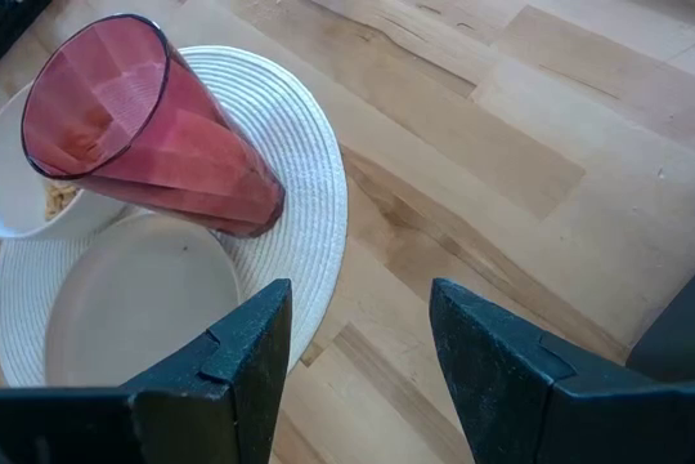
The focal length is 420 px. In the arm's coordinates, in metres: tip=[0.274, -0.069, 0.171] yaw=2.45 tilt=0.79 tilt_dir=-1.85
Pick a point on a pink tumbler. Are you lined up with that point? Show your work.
Pink tumbler: pixel (174, 155)
Where the gripper would land, going straight down: (454, 350)
Offset right in the image ≈ -0.109 m
Offset up in the image ≈ 0.086 m
Image right, in the arm's axes = (cos(yaw), sin(yaw)) = (cos(2.45), sin(2.45)) = (-0.770, 0.638)
Image up, in the arm's axes = (-sin(yaw), cos(yaw)) = (-0.638, -0.770)
Move = offset right × image right + offset up × image up = -0.109 × (-0.770, 0.638) + 0.086 × (-0.638, -0.770) = (0.029, -0.136) m
New position = tip + move = (0.274, -0.069) + (0.029, -0.136) = (0.303, -0.205) m
Length of the move = √(0.029² + (-0.136)²) = 0.139 m
Lined up (within 0.02 m)? 0.139 ≥ 0.02, so no
